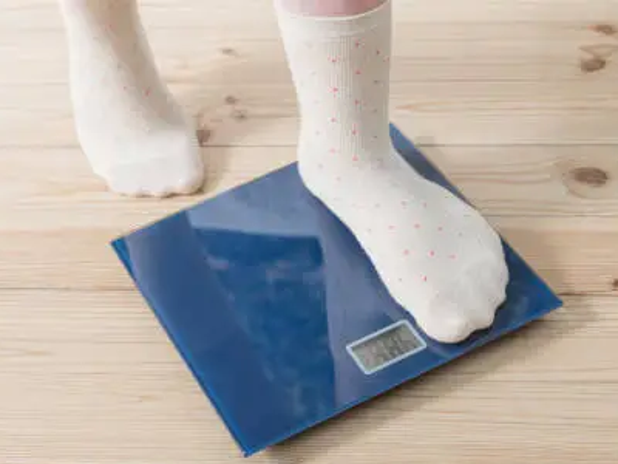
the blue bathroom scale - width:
31 cm.
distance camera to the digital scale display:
136 cm.
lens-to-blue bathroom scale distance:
139 cm.
